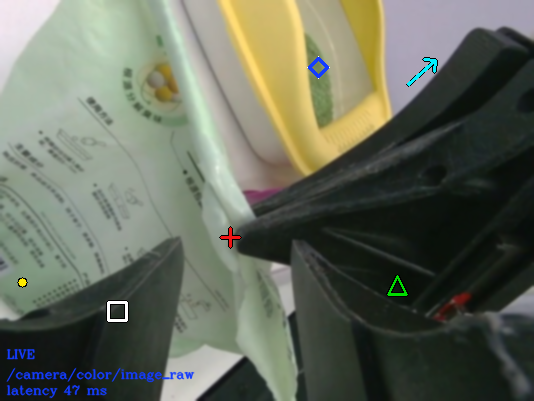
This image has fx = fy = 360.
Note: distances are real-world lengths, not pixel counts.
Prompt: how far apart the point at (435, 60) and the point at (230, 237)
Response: Roughly 724 millimetres.

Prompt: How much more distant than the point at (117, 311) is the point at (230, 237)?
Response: Roughly 81 millimetres.

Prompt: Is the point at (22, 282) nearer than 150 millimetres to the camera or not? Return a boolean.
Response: False

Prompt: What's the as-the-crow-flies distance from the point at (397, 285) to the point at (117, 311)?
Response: Roughly 122 millimetres.

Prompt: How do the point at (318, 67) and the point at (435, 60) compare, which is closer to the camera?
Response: The point at (318, 67).

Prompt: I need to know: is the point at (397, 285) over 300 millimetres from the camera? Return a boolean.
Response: False

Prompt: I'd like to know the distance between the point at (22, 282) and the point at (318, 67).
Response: Roughly 529 millimetres.

